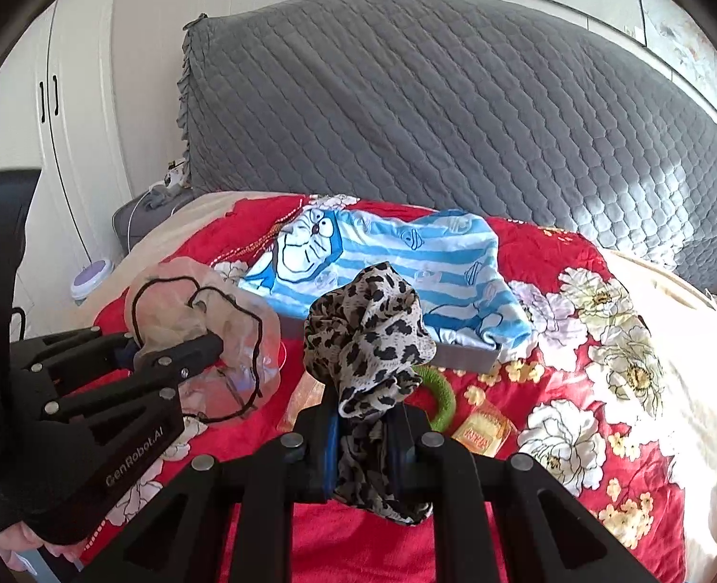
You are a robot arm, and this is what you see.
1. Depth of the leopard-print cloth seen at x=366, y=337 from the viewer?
around 0.095 m
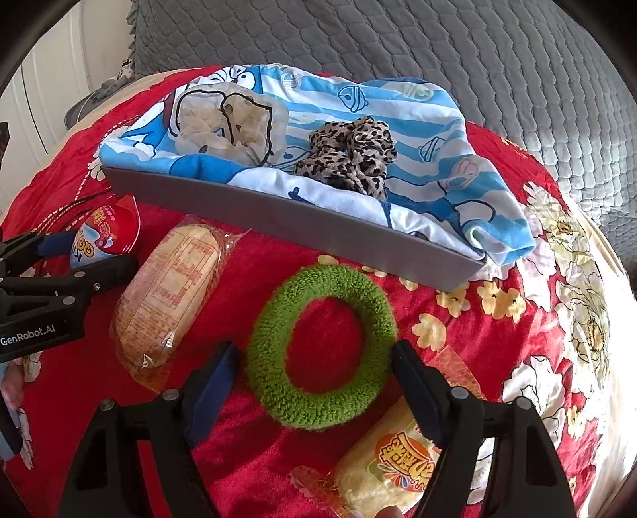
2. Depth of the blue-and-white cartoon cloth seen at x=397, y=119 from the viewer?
around 0.221 m
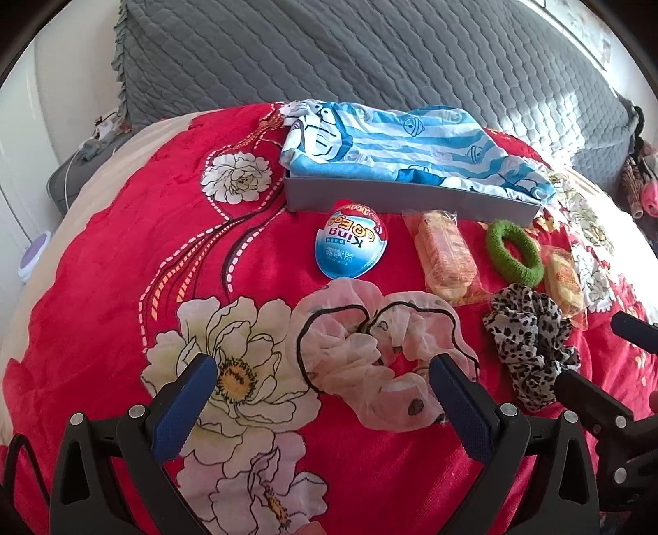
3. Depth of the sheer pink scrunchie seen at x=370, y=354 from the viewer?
around 0.122 m
